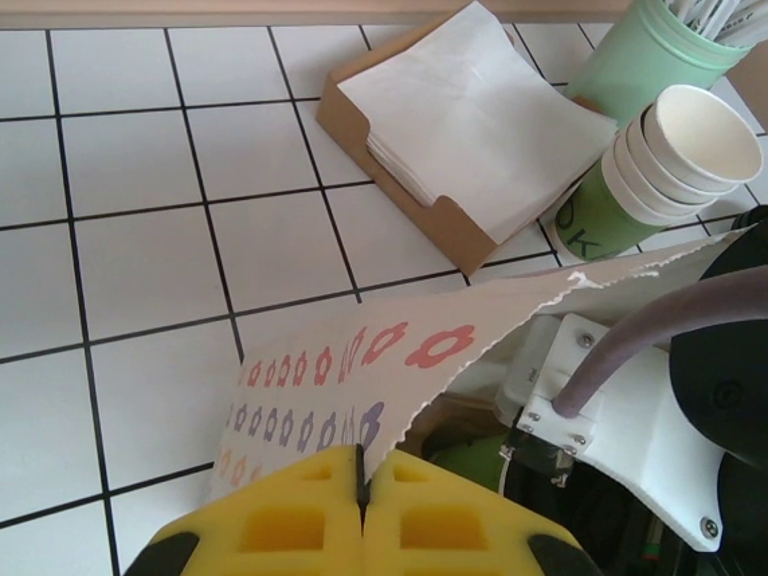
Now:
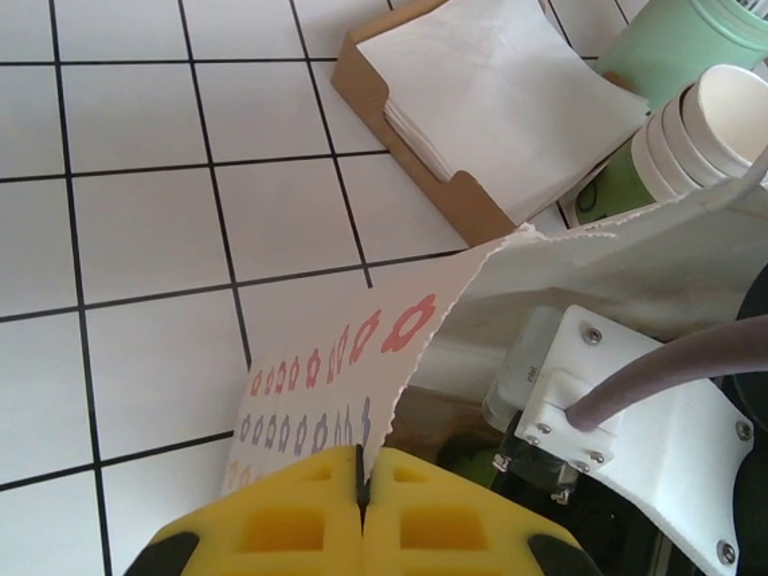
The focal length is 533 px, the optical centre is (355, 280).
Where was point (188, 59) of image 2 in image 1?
[180, 106]
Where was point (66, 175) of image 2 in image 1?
[68, 219]
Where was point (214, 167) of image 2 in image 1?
[208, 204]
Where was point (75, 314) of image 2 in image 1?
[81, 351]
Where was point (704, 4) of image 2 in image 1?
[658, 31]
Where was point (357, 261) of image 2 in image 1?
[349, 286]
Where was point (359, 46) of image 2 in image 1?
[340, 85]
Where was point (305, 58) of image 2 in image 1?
[290, 99]
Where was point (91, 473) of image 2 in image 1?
[101, 503]
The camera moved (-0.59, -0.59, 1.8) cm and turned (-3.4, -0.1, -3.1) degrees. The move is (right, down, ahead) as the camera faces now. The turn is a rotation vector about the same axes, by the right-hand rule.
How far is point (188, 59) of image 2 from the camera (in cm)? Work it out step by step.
Same point in image 1: (180, 106)
Lens distortion: small
Corrected for the turn = (180, 106) rotated by (3.4, 0.1, 3.1) degrees = (188, 61)
Disparity in y = 61 - 59 = 2 px, too small to triangulate
Depth ~ 43.6 cm
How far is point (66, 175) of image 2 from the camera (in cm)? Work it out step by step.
Same point in image 1: (68, 219)
Lens distortion: small
Corrected for the turn = (68, 219) rotated by (3.4, 0.1, 3.1) degrees = (71, 171)
Disparity in x = 71 - 66 = 5 px, too small to triangulate
Depth ~ 37.4 cm
